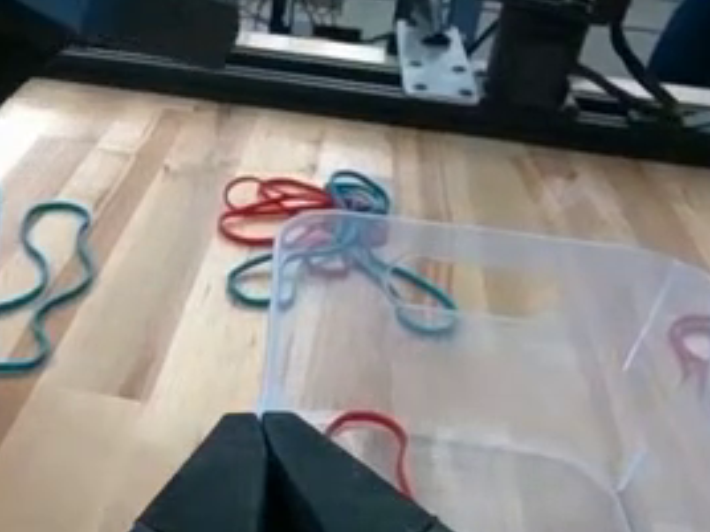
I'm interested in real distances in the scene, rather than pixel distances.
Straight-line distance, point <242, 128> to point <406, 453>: 30.3 cm.
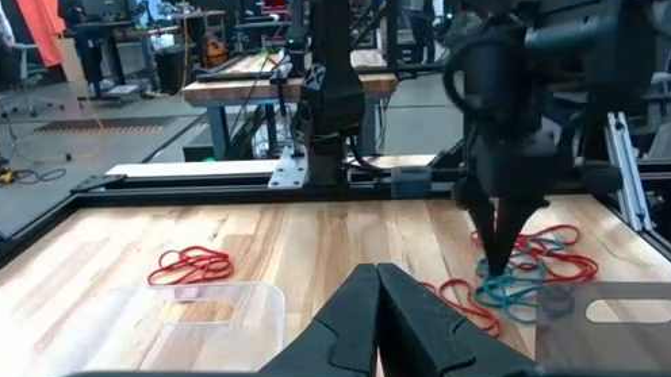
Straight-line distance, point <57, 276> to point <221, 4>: 447.3 cm.
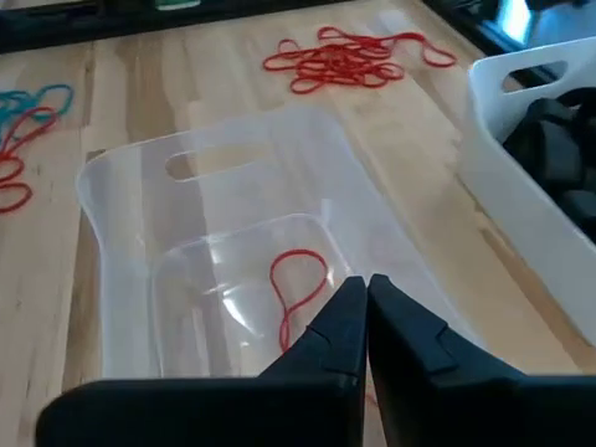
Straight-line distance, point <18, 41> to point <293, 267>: 44.9 cm.
